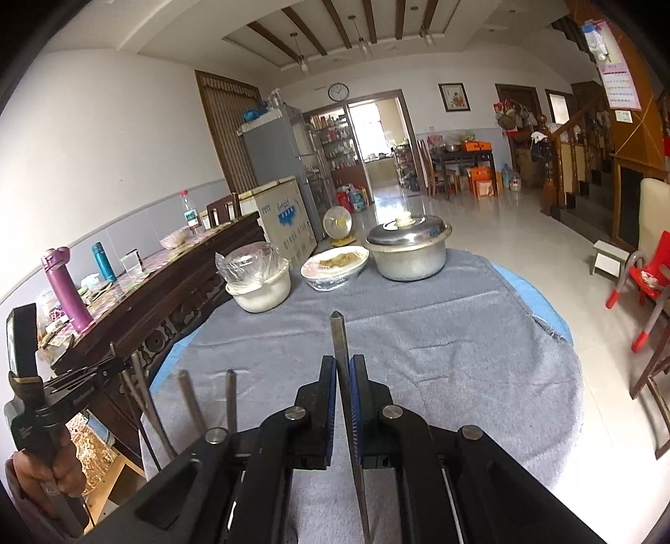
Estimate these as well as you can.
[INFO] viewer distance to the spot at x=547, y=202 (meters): 2.183
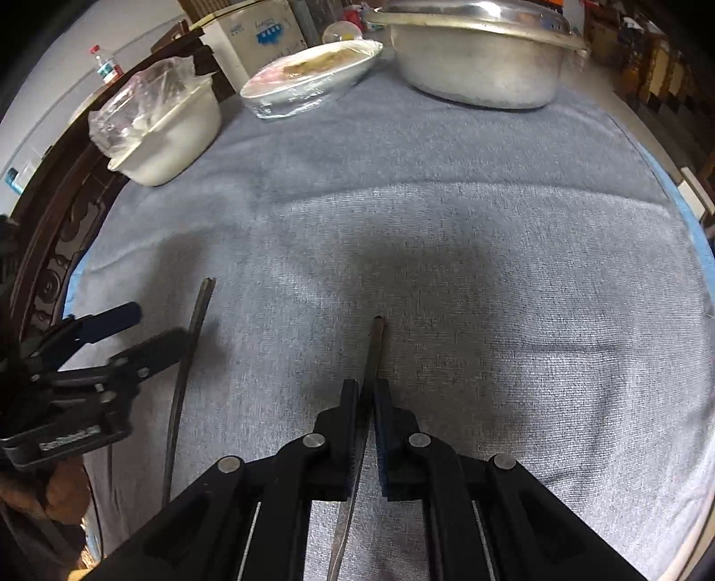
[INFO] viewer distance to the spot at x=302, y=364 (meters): 0.140
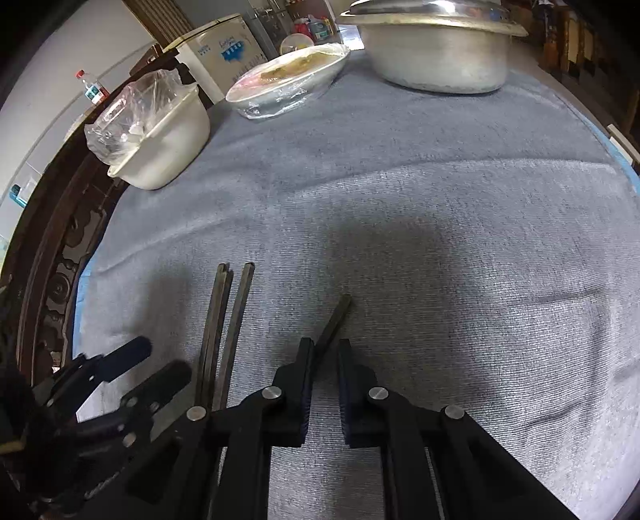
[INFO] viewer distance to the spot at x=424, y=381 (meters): 0.108
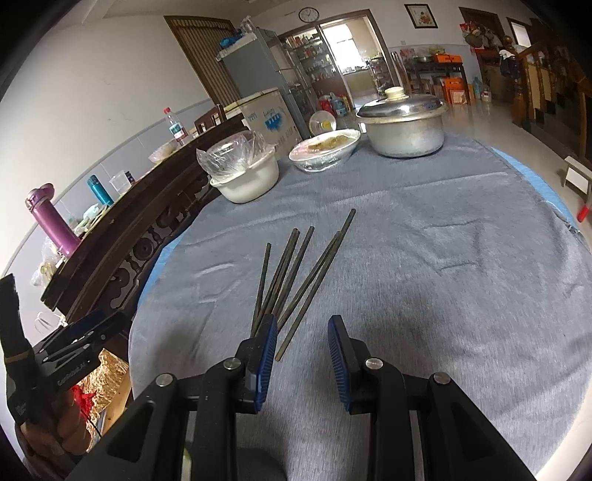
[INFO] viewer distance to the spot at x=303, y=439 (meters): 0.153
